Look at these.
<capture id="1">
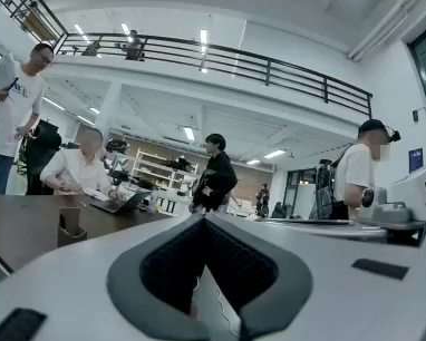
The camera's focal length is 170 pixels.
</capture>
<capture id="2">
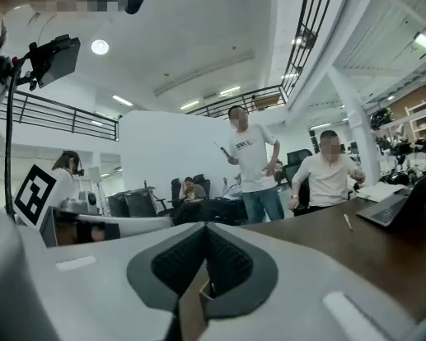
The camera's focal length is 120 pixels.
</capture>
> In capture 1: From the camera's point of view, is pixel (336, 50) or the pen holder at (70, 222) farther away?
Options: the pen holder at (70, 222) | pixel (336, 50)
pixel (336, 50)
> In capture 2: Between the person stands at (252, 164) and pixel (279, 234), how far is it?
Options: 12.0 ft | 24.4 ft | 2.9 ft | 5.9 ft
2.9 ft
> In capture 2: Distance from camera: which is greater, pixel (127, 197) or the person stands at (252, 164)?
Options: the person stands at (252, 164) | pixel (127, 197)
pixel (127, 197)
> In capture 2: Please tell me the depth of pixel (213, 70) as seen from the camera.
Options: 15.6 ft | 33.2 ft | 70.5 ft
15.6 ft
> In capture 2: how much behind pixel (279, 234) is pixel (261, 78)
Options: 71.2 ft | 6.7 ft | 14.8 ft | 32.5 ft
14.8 ft
